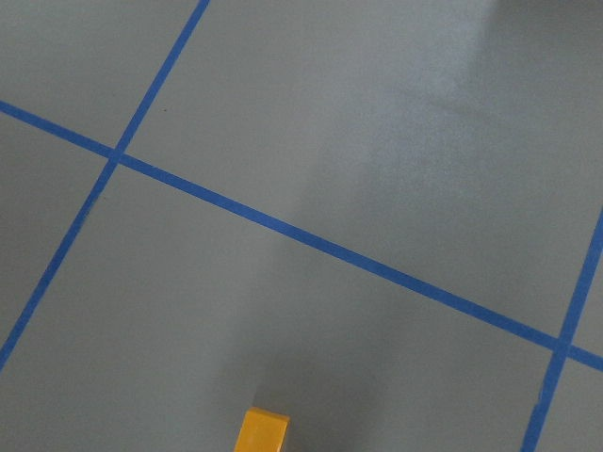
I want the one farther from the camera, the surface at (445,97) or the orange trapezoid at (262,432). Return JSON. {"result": "surface at (445,97)"}
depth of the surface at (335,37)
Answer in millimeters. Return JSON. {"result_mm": 399}
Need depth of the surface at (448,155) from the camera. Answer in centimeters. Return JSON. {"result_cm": 36.6}
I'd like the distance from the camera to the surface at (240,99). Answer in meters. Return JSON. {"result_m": 0.393}
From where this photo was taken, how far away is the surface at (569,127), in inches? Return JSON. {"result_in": 14.3}
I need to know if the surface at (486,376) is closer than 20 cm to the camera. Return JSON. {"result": false}
